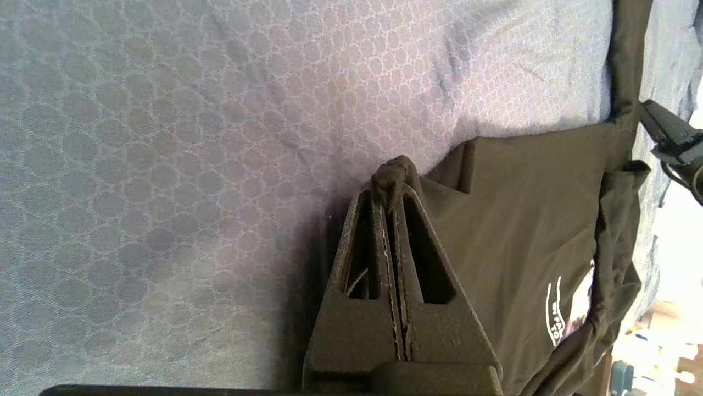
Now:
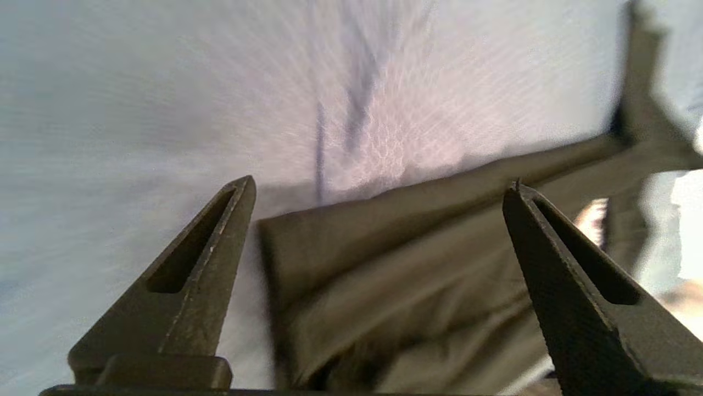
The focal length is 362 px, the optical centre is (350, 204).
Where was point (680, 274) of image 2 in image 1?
[656, 294]
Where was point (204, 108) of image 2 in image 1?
[196, 326]
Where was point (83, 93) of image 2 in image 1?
[43, 368]
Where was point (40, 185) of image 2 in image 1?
out of view
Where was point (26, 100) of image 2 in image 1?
out of view
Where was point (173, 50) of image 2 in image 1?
[158, 281]
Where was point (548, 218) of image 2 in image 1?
on the gripper
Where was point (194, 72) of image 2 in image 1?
[185, 294]
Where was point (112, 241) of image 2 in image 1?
out of view
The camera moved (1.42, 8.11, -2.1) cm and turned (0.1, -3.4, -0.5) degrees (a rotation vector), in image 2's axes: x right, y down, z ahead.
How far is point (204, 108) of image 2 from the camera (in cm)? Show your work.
In image 1: (196, 326)
Lens distortion: small
Corrected for the turn = (196, 326) rotated by (-0.1, 3.4, 0.5) degrees = (220, 323)
Shift in y = 323 - 108 = 215 px
Pixels from centre = 323 - 204 = 119 px
Depth = (focal length * move down - pixels from centre * move ahead) / shift = (362 * 8.11 - 119 * (-2.1)) / 215 = (2935.82 - (-249.9)) / 215 = 3185.72 / 215 = 14.8 cm
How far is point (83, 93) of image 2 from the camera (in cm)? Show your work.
In image 1: (43, 368)
Lens distortion: small
Corrected for the turn = (43, 368) rotated by (-0.1, 3.4, 0.5) degrees = (77, 359)
Shift in y = 359 - 93 = 266 px
Pixels from centre = 359 - 204 = 155 px
Depth = (focal length * move down - pixels from centre * move ahead) / shift = (362 * 8.11 - 155 * (-2.1)) / 266 = (2935.82 - (-325.5)) / 266 = 3261.32 / 266 = 12.3 cm
